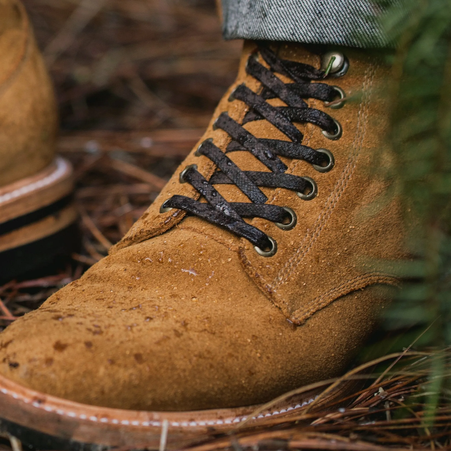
- the silver rivet seen at (335,64) depth estimate: 0.381m
- the surface at (58,232) depth estimate: 0.477m
- the surface at (279,260) depth estimate: 0.362m
- the surface at (38,322) depth estimate: 0.333m
- the surface at (81,349) depth estimate: 0.325m
